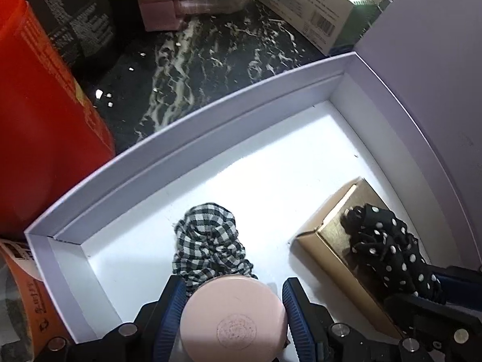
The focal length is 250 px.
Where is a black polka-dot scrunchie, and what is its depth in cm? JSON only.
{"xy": [391, 247], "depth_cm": 9.0}
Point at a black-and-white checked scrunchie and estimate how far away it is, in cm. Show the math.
Location: (208, 243)
Edges: (173, 258), (238, 238)
Size in pixels = sqrt((238 - 173)^2 + (258 - 238)^2) = 68 px
Physical size: about 3.6 cm
Depth = focal length * physical size / size in pixels = 250 * 3.6 / 68 = 13.2 cm
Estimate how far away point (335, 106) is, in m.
0.173
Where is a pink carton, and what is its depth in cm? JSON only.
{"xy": [162, 12], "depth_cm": 16.0}
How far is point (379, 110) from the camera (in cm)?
13.7
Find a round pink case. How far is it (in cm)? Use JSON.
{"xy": [235, 328], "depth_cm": 10.2}
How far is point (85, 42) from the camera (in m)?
0.124
